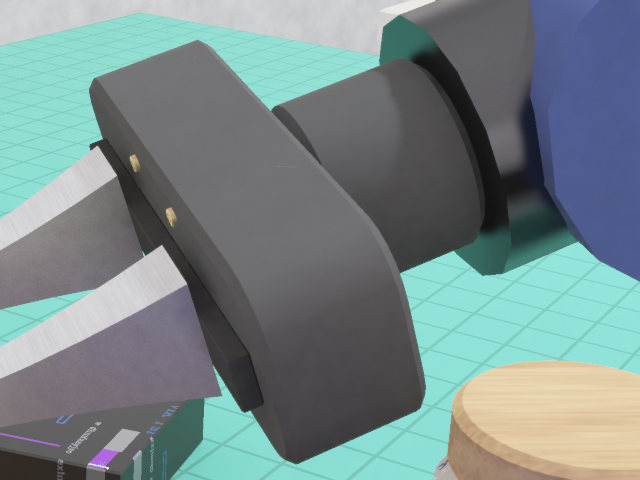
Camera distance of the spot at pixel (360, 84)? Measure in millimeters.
412

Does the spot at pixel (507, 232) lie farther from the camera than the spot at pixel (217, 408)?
no

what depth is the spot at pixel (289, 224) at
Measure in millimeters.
359

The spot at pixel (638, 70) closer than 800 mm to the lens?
yes

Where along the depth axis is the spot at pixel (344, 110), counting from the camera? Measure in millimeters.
404

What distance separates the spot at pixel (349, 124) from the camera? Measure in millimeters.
401

